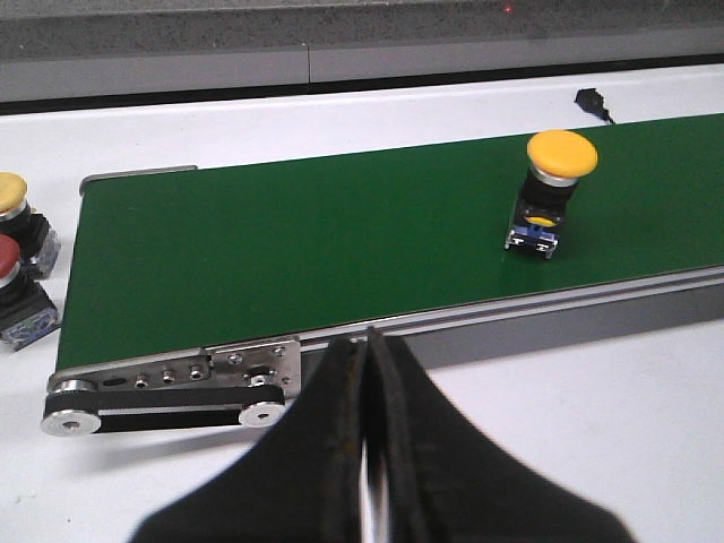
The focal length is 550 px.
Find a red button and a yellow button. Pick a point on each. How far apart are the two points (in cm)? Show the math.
Red button: at (8, 246), depth ≈ 33.9 cm
Yellow button: at (561, 153), depth ≈ 31.9 cm
Difference across the image ≈ 33.3 cm
Depth difference = 33.9 − 31.9 = 2.0 cm
Straight-line distance = √(difference across the image² + depth difference²) = √(33.3² + 2.0²) = 33.4 cm
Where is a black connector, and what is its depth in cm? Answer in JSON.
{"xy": [589, 101], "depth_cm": 57.7}
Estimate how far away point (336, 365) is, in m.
0.103
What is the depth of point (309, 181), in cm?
39.7
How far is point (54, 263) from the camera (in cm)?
42.6
